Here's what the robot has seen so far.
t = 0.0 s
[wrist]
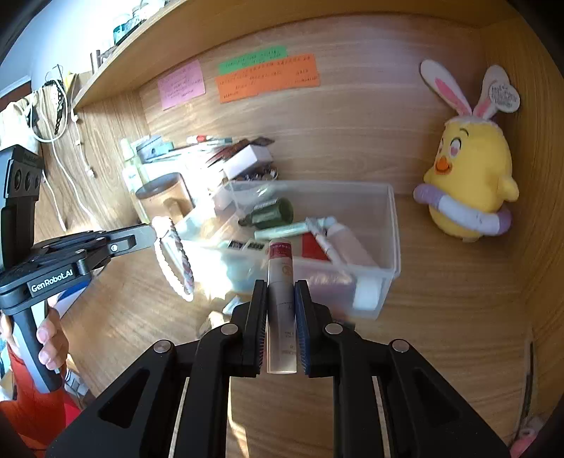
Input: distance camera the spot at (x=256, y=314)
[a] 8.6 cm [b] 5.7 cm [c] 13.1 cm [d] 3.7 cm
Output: [a] 8.6 cm
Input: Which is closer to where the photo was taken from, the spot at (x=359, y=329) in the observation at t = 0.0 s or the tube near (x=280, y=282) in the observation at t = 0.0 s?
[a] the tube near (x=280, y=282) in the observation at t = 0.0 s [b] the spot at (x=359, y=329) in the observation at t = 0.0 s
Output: [a] the tube near (x=280, y=282) in the observation at t = 0.0 s
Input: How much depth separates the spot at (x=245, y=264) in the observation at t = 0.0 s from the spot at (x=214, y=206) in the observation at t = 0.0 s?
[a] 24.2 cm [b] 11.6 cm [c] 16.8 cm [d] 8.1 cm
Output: [b] 11.6 cm
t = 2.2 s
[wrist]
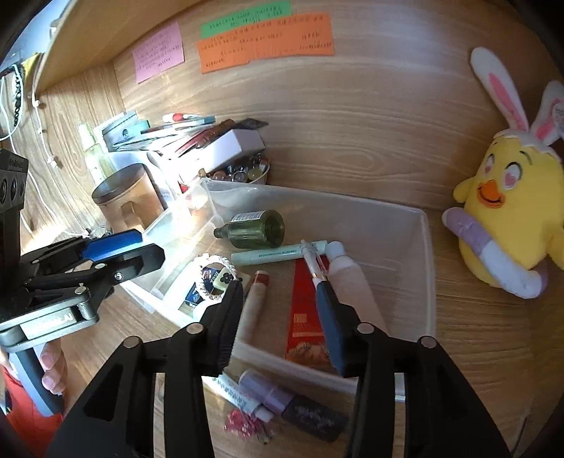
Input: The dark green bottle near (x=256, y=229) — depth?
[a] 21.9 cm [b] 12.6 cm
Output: [a] 21.9 cm
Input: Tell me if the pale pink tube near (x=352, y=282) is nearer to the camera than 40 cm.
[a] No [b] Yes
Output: [b] Yes
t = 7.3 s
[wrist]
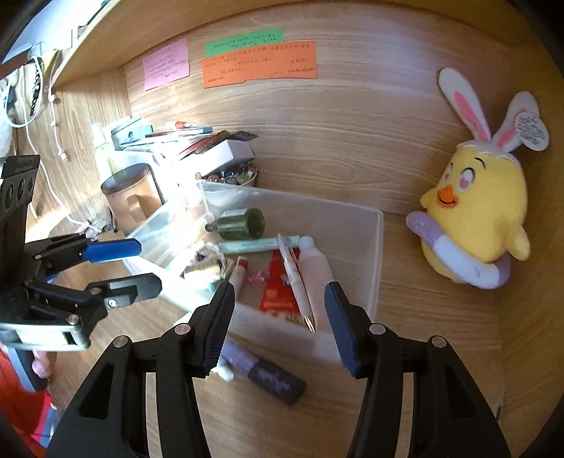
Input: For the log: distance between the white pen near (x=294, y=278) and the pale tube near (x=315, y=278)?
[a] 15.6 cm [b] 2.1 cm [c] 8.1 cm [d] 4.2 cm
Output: [b] 2.1 cm
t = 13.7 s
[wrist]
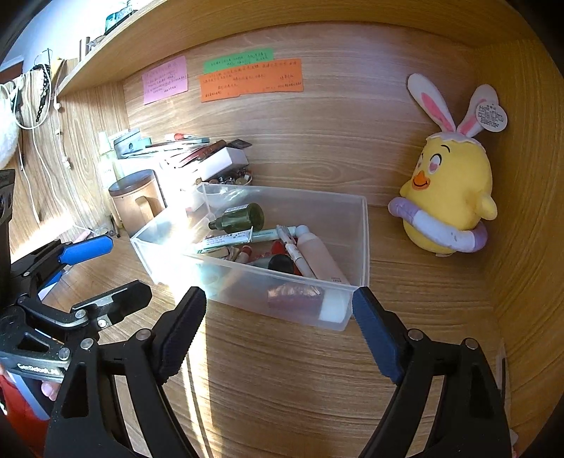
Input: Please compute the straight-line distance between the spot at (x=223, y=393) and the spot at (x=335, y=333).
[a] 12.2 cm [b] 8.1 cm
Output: [a] 12.2 cm
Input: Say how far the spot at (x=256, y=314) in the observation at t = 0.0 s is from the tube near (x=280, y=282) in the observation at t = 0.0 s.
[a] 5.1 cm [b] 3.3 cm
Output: [b] 3.3 cm
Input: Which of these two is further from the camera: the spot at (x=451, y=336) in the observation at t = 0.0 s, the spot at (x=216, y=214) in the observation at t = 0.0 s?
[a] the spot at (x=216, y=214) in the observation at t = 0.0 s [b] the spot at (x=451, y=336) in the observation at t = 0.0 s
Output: [a] the spot at (x=216, y=214) in the observation at t = 0.0 s
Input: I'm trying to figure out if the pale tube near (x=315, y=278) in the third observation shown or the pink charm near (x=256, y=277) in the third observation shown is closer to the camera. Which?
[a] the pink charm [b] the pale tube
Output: [b] the pale tube
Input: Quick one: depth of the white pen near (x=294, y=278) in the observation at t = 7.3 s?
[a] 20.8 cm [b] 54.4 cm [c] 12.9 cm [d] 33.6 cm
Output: [a] 20.8 cm
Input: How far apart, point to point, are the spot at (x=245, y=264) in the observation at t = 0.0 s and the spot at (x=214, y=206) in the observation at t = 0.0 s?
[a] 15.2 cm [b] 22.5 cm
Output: [a] 15.2 cm
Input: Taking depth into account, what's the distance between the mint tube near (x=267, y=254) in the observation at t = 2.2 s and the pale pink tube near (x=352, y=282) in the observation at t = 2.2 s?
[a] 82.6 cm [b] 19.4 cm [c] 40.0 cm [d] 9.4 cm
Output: [d] 9.4 cm
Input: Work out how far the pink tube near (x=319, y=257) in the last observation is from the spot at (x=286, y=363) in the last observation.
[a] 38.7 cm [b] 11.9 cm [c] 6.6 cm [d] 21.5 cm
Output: [b] 11.9 cm
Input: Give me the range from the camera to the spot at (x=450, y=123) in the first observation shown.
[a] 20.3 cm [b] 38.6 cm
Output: [a] 20.3 cm
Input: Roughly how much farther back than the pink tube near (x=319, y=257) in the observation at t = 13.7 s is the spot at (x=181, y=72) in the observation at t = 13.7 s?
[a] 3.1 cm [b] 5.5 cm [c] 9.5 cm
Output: [c] 9.5 cm
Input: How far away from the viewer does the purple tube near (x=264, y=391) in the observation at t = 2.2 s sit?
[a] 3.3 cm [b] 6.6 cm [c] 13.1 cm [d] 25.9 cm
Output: [c] 13.1 cm
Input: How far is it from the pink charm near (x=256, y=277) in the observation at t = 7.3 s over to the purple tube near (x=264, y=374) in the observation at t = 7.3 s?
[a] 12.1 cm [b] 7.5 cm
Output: [a] 12.1 cm
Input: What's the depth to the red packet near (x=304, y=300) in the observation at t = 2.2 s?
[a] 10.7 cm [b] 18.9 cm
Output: [b] 18.9 cm
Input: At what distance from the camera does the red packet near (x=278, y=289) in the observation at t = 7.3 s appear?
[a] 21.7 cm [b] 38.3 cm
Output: [a] 21.7 cm
